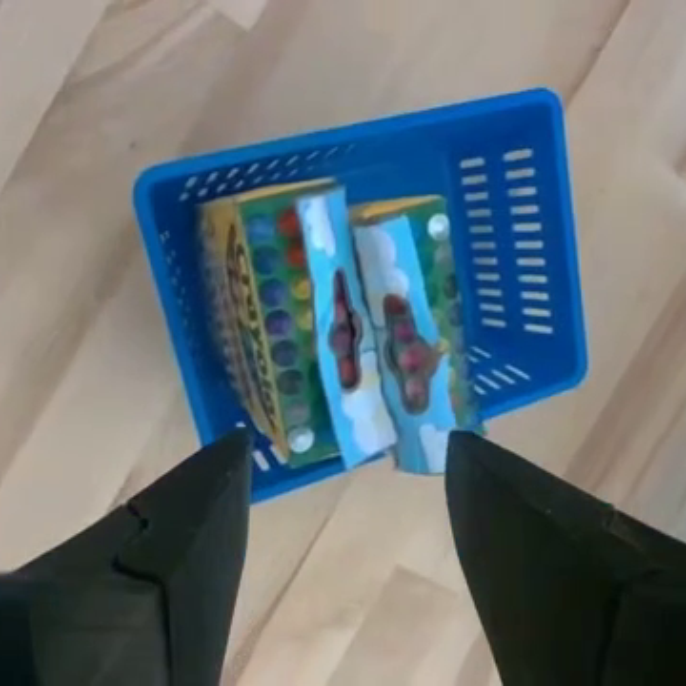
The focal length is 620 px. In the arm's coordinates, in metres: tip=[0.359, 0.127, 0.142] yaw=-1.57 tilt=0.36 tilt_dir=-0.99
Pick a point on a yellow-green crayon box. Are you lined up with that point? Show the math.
Yellow-green crayon box: pixel (258, 277)
Spot straight below the gripper: (278, 385)
Error right in the image ~ -0.006 m
Error up in the image ~ 0.028 m
Image right, in the arm's axes = (cos(yaw), sin(yaw)) = (cos(-1.57), sin(-1.57)) = (0.001, -1.000)
Image up, in the arm's axes = (-sin(yaw), cos(yaw)) = (1.000, 0.001)
Move = error right * image right + error up * image up = -0.006 * (0.001, -1.000) + 0.028 * (1.000, 0.001) = (0.028, 0.006) m
Goal = tip + move = (0.359, 0.127) + (0.028, 0.006) = (0.387, 0.133) m
Distance to move = sqrt(0.028**2 + 0.006**2) = 0.029 m
Lined up (within 0.02 m)? 0.029 >= 0.02, so no
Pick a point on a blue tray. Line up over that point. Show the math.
Blue tray: pixel (473, 151)
Spot straight below the gripper: (278, 385)
Error right in the image ~ 0.105 m
Error up in the image ~ 0.074 m
Image right, in the arm's axes = (cos(yaw), sin(yaw)) = (cos(-1.57), sin(-1.57)) = (0.001, -1.000)
Image up, in the arm's axes = (-sin(yaw), cos(yaw)) = (1.000, 0.001)
Move = error right * image right + error up * image up = 0.105 * (0.001, -1.000) + 0.074 * (1.000, 0.001) = (0.074, -0.105) m
Goal = tip + move = (0.359, 0.127) + (0.074, -0.105) = (0.433, 0.022) m
Distance to move = sqrt(0.074**2 + (-0.105)**2) = 0.128 m
Lined up to begin with (within 0.02 m)? 0.128 >= 0.02, so no
